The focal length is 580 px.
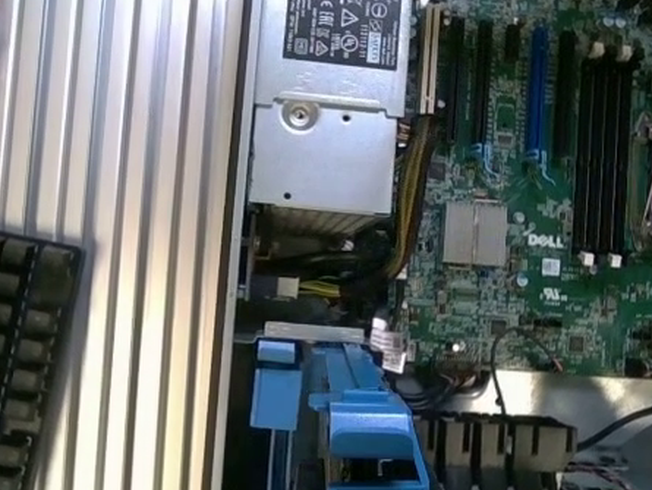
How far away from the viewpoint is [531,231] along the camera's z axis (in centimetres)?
40.5

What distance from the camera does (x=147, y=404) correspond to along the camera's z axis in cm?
39.6

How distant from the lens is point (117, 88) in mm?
406

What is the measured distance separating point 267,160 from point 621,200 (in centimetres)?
28.7

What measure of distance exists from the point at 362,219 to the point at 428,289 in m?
0.144

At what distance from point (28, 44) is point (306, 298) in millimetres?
271

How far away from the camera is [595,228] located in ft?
1.334

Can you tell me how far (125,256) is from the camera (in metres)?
0.400

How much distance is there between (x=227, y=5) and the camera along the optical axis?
41.3 cm

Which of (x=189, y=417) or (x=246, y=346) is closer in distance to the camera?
(x=246, y=346)

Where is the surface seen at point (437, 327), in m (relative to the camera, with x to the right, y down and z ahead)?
(0.076, 0.057, 0.395)

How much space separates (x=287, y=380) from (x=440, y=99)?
0.239 metres

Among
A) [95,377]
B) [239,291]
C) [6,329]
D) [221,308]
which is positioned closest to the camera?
[221,308]

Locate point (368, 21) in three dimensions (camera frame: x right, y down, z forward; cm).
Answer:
(1.8, -9.7, 25.2)

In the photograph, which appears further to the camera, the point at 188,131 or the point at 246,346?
the point at 188,131

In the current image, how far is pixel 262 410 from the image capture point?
24.8 cm

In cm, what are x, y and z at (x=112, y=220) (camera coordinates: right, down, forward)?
(-14.9, -1.7, 40.0)

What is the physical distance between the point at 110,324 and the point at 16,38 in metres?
0.211

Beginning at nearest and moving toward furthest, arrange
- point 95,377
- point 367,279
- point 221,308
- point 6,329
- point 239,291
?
point 221,308, point 239,291, point 367,279, point 6,329, point 95,377

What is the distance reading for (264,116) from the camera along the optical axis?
9.71 inches

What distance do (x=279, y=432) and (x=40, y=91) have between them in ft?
0.960

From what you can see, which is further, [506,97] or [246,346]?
[506,97]

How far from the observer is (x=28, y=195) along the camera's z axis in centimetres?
39.5
